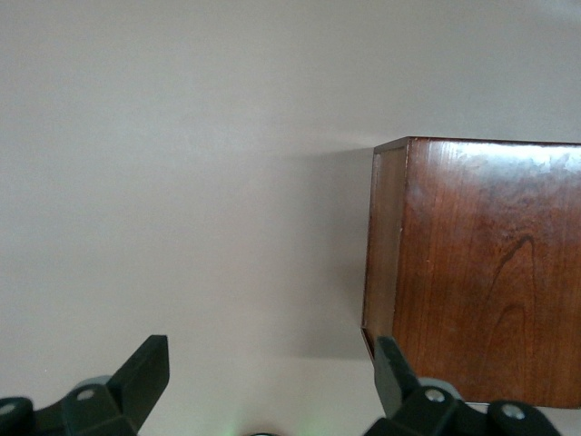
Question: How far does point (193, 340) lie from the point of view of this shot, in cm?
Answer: 68.8 cm

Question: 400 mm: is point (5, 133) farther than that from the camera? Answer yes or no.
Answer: yes

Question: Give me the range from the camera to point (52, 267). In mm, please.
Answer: 676 mm

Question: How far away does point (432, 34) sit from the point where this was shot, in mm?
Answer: 599 mm

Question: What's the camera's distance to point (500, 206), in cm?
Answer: 42.6 cm

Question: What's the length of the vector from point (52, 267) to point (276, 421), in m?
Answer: 0.537 m

